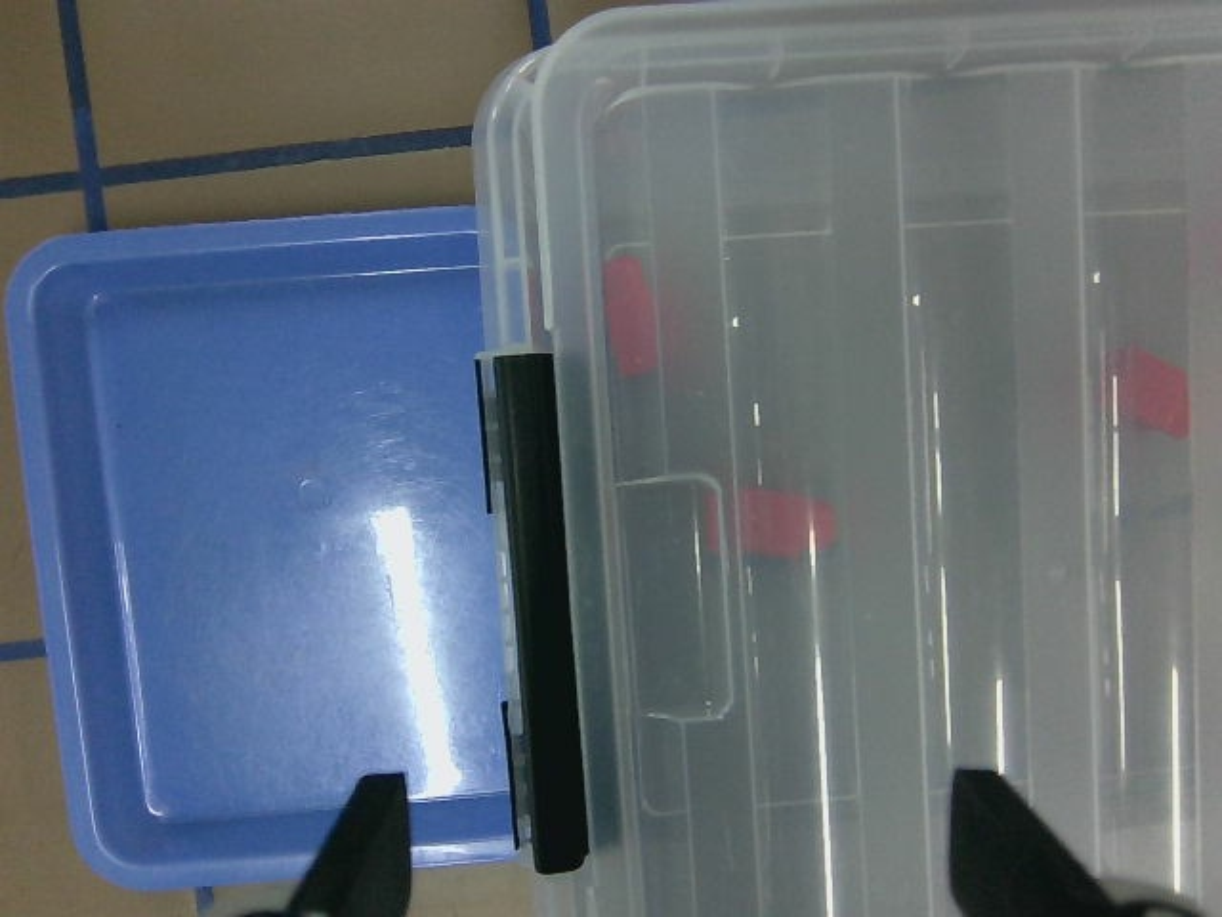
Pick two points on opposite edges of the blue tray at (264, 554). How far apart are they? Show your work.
True size ≈ 33.3 cm
Edge pixels: (238, 225), (284, 875)
Size in pixels = sqrt((284 - 238)^2 + (875 - 225)^2) = 652 px
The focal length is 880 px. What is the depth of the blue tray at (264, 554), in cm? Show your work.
Depth = focal length * true size / size in pixels = 880 * 33.3 / 652 = 44.9 cm
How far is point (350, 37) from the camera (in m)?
0.455
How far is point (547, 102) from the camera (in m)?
0.294
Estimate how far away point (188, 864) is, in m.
0.457
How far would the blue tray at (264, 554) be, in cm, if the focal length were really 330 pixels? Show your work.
Depth = focal length * true size / size in pixels = 330 * 33.3 / 652 = 16.9 cm
